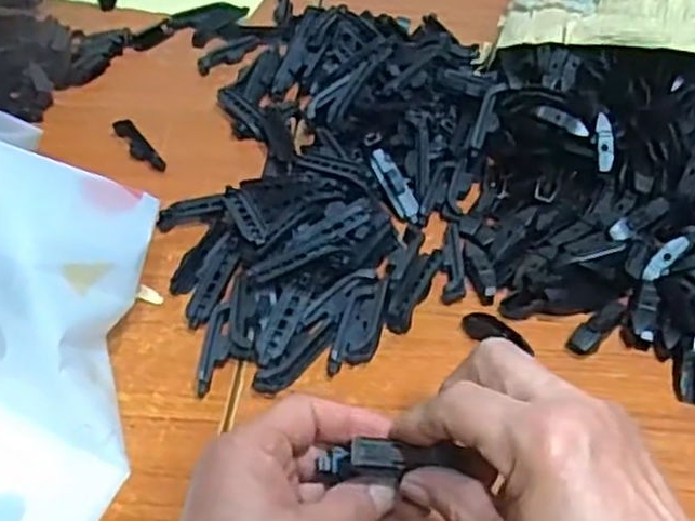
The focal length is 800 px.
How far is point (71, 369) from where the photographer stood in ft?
1.468

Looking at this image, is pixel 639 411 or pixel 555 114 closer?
pixel 639 411

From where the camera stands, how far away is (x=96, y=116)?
0.719 metres

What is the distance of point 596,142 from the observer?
2.077 ft

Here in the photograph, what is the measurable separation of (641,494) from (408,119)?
392mm

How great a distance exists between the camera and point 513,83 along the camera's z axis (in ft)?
2.227

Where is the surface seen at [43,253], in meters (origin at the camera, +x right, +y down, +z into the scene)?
(-0.164, -0.004, 0.433)

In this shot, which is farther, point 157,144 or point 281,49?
point 281,49

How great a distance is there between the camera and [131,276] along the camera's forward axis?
1.598 ft

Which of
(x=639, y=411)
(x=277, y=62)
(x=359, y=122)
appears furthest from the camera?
(x=277, y=62)

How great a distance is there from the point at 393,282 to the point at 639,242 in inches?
7.02

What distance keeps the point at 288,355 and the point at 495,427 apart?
234 millimetres

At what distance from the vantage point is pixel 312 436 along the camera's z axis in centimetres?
34.9

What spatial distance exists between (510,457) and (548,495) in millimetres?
19

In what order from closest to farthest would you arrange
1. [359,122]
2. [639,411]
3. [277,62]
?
[639,411] < [359,122] < [277,62]

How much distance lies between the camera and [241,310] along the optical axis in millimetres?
535

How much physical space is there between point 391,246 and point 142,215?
18.7 cm

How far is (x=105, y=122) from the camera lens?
70.9 centimetres

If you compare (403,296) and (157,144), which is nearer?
(403,296)

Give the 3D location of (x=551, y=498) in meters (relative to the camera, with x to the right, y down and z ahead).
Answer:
(0.070, 0.082, 0.276)

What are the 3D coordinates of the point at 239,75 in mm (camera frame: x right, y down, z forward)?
(-101, -174, 749)

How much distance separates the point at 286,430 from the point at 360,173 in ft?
1.013

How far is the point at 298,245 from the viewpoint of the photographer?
22.07 inches
